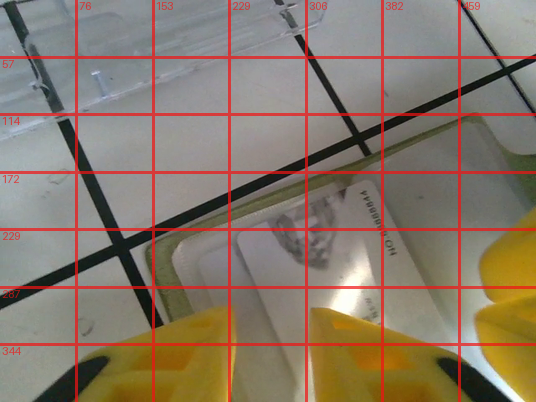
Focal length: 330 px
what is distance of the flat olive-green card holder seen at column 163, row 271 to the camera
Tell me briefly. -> About 106 millimeters from the camera.
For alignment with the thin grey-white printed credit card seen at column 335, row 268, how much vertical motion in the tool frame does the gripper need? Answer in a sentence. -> You need 1 millimeter up.
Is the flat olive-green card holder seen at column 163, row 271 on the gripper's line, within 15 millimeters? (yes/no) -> no
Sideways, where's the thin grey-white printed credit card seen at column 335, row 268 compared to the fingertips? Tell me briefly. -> Maybe 22 millimeters right.
